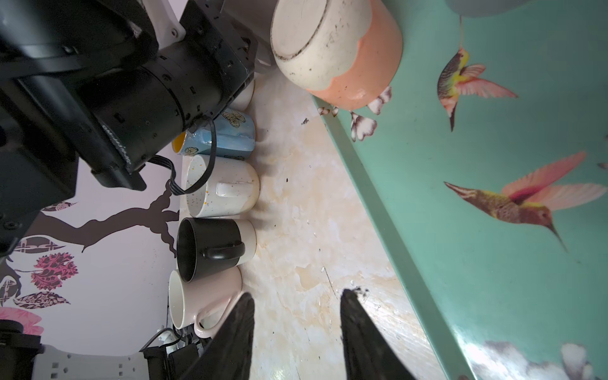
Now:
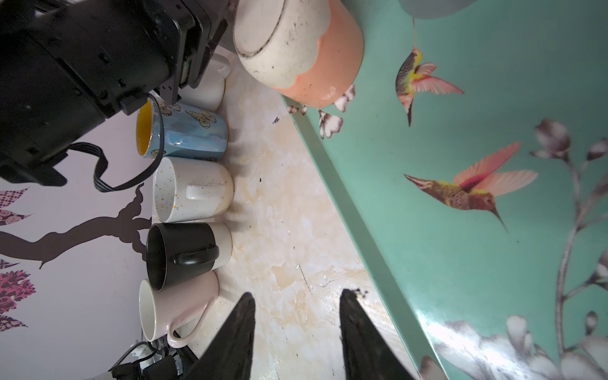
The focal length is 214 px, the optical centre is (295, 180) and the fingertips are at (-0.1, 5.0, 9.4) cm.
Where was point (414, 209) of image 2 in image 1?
[454, 219]
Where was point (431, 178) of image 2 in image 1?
[475, 187]
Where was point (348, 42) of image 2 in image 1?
[387, 43]
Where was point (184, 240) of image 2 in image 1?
[213, 235]
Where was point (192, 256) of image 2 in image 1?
[220, 251]
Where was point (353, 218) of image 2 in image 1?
[385, 224]
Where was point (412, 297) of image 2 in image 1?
[449, 311]
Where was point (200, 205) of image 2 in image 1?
[228, 202]
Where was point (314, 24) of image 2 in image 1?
[355, 26]
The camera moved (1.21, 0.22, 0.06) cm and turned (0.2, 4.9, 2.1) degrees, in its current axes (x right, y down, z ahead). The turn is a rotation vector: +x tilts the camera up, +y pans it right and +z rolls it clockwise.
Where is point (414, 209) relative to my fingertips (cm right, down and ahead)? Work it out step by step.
Match in image 1: (454, 219)
Lens distortion: small
Without the rotation = (454, 219) rotated by (-0.2, -4.9, -2.1) degrees = (429, 212)
Parallax in x = 429 - 414 = 15 px
Pixels from centre = 429 - 295 = 134 px
Depth = (focal length * move right - pixels from centre * move ahead) / parallax = (214 * 1.21 - 134 * 0.06) / 15 = (258.94 - 8.04) / 15 = 250.9 / 15 = 16.7 cm
Right of the camera ≈ 9.3 cm
Down from the camera ≈ 2.1 cm
Offset = (right, down, depth) - fingertips = (9.3, 2.1, 16.7) - (-0.1, 5.0, 9.4) = (9.4, -2.9, 7.3) cm
If I closed now, would that point be between the fingertips? no
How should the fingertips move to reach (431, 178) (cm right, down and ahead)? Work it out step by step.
Match in image 1: (475, 187)
Lens distortion: small
Without the rotation = (475, 187) rotated by (-0.2, -4.9, -2.1) degrees = (446, 181)
Parallax in x = 446 - 431 = 15 px
Pixels from centre = 446 - 295 = 151 px
Depth = (focal length * move right - pixels from centre * move ahead) / parallax = (214 * 1.21 - 151 * 0.06) / 15 = (258.94 - 9.06) / 15 = 249.88 / 15 = 16.7 cm
Right of the camera = (x - centre x) * depth / focal length = (431 - 295) * 16.7 / 214 = 10.6 cm
Down from the camera = (y - centre y) * depth / focal length = (178 - 180) * 16.7 / 214 = -0.2 cm
Offset = (right, down, depth) - fingertips = (10.6, -0.2, 16.7) - (-0.1, 5.0, 9.4) = (10.7, -5.2, 7.3) cm
If I closed now, would that point be between the fingertips? no
